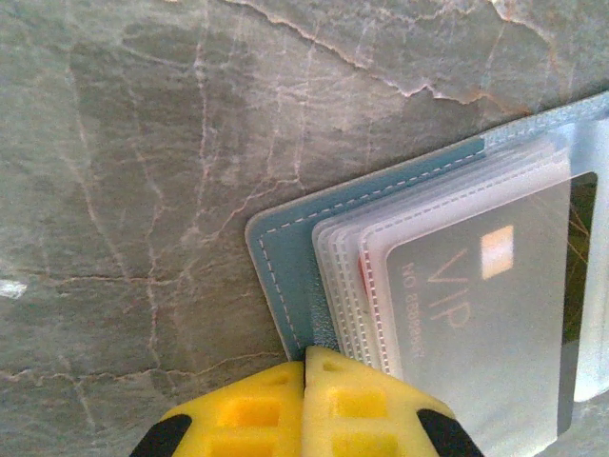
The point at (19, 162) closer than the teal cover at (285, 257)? yes
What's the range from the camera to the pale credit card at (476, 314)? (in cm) 9.8
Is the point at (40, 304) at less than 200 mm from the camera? yes
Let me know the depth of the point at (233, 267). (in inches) 3.2
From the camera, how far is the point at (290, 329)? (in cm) 8.9
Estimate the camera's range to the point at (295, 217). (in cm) 8.1
